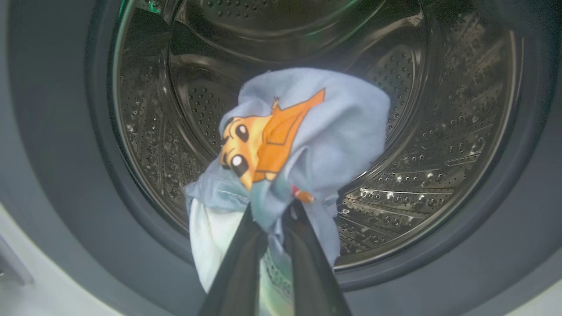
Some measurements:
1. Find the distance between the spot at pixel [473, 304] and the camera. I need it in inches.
6.0
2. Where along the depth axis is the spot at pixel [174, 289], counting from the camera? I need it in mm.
162
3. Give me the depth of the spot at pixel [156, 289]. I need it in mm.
149
